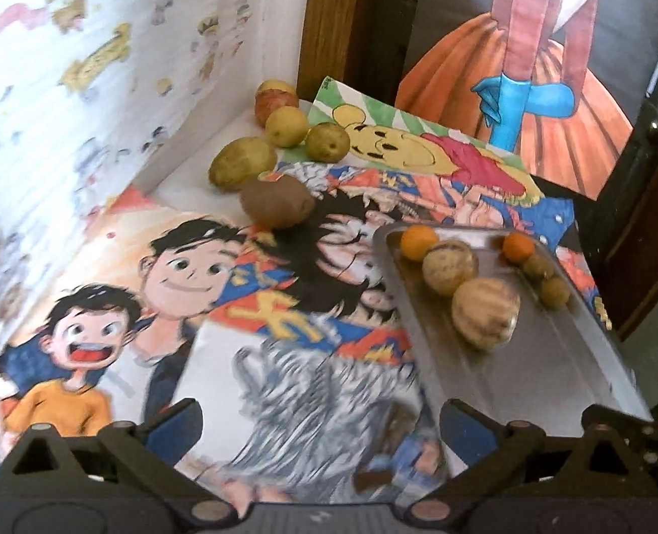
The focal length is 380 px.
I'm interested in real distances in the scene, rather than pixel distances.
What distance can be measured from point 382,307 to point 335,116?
0.384 m

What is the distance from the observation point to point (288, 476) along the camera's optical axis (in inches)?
6.66

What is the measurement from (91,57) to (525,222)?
43.8cm

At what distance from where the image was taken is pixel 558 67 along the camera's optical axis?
0.625 metres

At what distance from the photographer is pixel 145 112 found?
27.7cm

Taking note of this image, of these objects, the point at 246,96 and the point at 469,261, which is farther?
the point at 246,96

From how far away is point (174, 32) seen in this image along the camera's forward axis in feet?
0.886

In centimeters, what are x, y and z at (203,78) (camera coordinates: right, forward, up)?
(-12.9, 34.2, 20.2)

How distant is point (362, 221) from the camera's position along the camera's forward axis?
36.0 centimetres

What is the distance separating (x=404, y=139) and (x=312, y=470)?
0.495m

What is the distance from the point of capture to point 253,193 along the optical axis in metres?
0.305

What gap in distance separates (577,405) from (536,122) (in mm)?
729

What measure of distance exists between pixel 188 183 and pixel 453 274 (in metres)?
0.278

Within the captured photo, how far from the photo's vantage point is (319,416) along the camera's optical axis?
198 mm

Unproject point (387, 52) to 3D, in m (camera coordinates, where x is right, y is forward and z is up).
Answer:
(0.125, 0.701, 0.466)

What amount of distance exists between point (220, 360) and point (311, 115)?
17.35 inches

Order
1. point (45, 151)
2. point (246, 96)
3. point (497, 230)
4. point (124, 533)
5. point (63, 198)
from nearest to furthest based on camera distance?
point (124, 533)
point (45, 151)
point (63, 198)
point (497, 230)
point (246, 96)

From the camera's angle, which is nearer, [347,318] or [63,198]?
[63,198]

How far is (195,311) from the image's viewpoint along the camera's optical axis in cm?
24.6

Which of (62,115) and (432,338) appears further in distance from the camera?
(432,338)

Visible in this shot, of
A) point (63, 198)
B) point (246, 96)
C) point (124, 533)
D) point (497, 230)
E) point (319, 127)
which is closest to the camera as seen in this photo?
point (124, 533)

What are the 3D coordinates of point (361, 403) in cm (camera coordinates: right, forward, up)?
(2.0, 21.0, -8.1)

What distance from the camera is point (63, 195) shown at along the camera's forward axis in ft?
0.632
